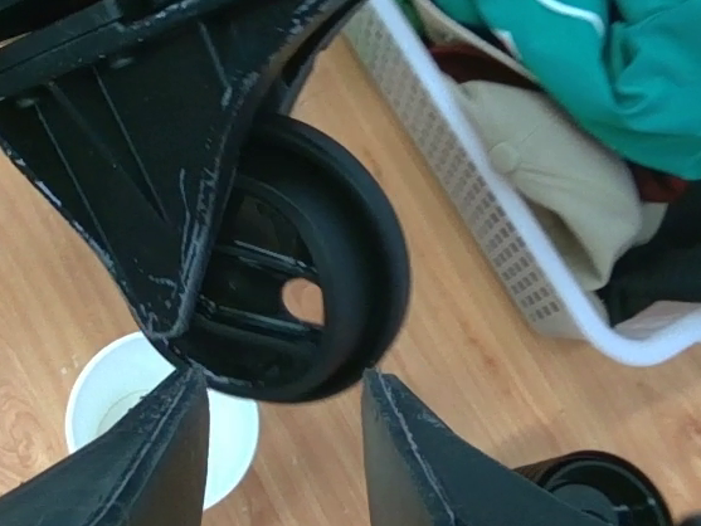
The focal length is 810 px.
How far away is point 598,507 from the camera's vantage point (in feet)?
1.457

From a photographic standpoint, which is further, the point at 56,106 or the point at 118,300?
the point at 118,300

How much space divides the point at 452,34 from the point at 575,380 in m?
0.239

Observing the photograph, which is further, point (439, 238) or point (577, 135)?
point (439, 238)

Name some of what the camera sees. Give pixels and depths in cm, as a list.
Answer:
- round black lid (317, 268): 20.9 cm

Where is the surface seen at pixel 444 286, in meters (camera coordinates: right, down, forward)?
(0.061, 0.016, 0.542)

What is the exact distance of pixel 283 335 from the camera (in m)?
0.216

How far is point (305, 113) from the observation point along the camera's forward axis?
556mm

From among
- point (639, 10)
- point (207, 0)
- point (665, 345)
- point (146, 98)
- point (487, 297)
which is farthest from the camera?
point (487, 297)

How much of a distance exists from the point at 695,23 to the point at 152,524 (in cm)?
38.6

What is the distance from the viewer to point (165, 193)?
194 millimetres

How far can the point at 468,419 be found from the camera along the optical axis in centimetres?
51.5

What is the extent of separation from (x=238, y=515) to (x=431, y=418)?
364 mm

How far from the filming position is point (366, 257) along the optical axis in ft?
0.695

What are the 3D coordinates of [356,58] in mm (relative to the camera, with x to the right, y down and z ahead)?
(3, -145, 583)

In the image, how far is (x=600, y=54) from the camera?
0.420 metres

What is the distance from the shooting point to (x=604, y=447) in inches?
21.09

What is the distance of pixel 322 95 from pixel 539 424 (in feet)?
0.863
